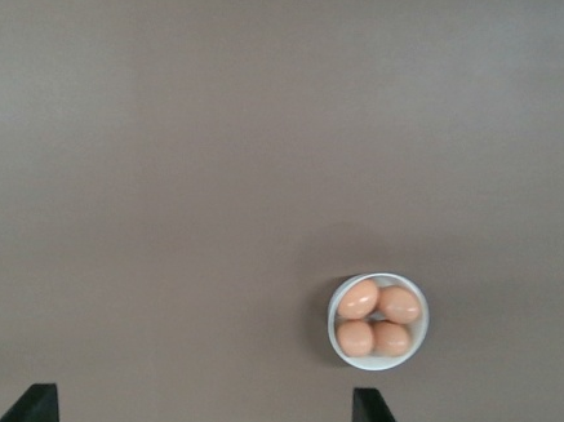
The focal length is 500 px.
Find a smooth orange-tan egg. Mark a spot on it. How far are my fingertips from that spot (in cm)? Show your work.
Where the fingertips would meet: pixel (210, 398), depth ≈ 16.4 cm
Smooth orange-tan egg: pixel (359, 301), depth ≈ 58.9 cm
Forward = object depth - fingertip depth = 58.9 - 16.4 = 42.5 cm
Right of the fingertips ≈ 14.8 cm
Down from the fingertips ≈ 4.1 cm
Straight-line distance = √(forward² + right² + down²) = √(42.5² + 14.8² + 4.1²) = 45.2 cm
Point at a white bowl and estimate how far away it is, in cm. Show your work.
Pixel: (373, 363)
Edge pixels: (328, 321), (427, 321)
Apparent span = 427 - 328 = 99 px
Actual span ≈ 12.3 cm
Depth = focal length · actual span / apparent span = 500 · 12.3 / 99 = 62.1 cm
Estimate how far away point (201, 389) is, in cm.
62.6
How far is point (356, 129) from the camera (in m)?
0.602
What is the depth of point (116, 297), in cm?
60.0
